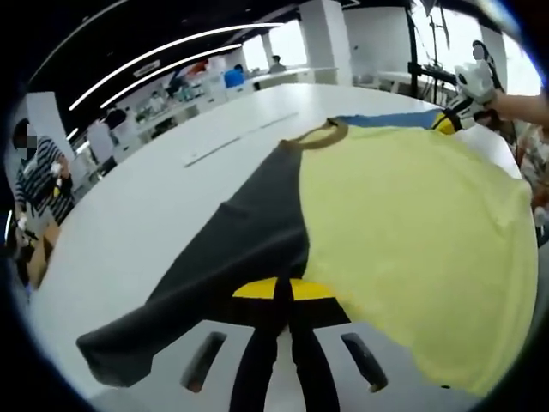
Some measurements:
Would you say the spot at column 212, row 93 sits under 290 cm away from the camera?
yes

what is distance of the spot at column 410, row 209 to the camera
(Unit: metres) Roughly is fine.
~0.14 m

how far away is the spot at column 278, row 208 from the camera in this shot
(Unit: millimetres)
~179 mm

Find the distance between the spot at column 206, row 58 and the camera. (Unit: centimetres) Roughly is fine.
~426 cm

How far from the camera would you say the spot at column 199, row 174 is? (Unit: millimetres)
~274 mm

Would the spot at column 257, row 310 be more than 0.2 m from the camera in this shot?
no

